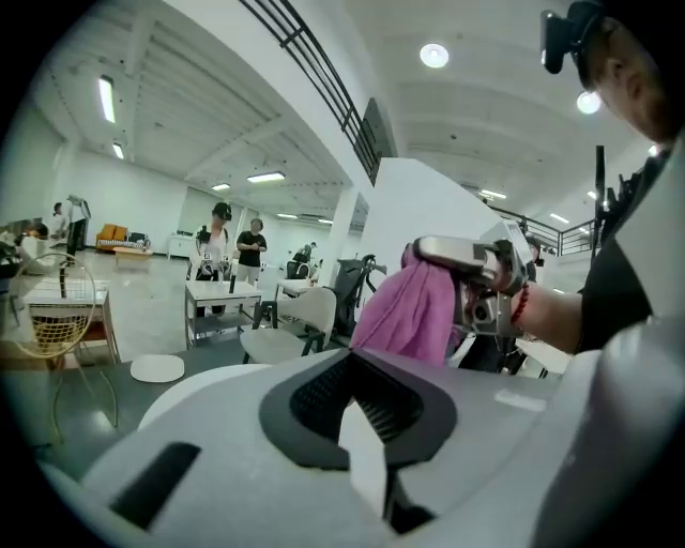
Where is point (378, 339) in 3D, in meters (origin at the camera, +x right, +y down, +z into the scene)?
(0.028, 0.061, 0.132)

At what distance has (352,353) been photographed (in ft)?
0.334

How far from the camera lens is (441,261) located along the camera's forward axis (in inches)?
5.93

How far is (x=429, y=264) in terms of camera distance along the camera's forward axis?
15.3 cm

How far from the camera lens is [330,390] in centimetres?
8.1

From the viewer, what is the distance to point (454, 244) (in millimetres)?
150

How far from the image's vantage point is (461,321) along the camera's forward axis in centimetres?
16.7

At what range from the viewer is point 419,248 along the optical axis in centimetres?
15.2

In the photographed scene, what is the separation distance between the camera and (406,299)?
14.6 centimetres

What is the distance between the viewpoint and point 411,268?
153 millimetres
